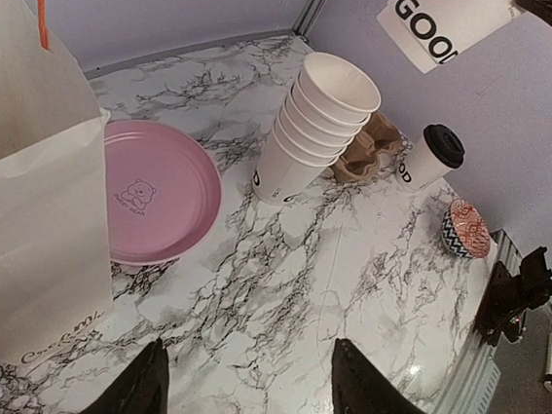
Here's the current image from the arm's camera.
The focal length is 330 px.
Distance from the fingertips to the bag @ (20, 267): 4.1 inches.
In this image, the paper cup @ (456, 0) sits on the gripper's right.
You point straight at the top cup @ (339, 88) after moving 3.7 inches right and 1.8 inches up.
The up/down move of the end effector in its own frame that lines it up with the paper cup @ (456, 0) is 5.2 inches up.
